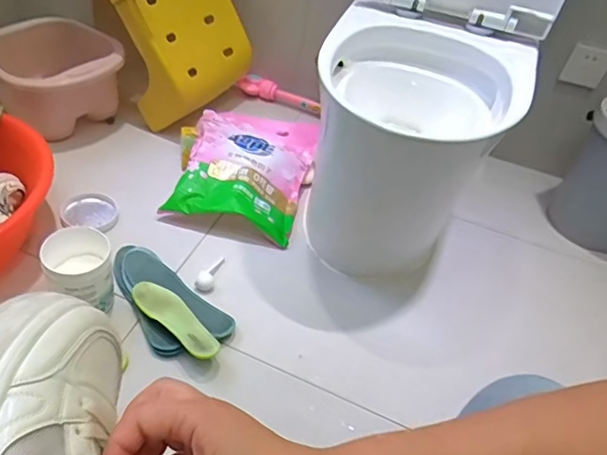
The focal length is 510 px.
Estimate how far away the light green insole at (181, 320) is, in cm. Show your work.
Endpoints: (137, 283), (217, 354)
True size ≈ 18.9 cm
Size in the image = √((217 - 137)² + (354 - 283)²) = 107 px
Depth = focal length · true size / size in the image = 510 · 18.9 / 107 = 90.1 cm
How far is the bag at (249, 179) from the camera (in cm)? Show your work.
Endpoints: (159, 206), (288, 244)
True size ≈ 32.2 cm
Size in the image = √((288 - 159)² + (244 - 206)²) = 134 px
Depth = focal length · true size / size in the image = 510 · 32.2 / 134 = 122.6 cm
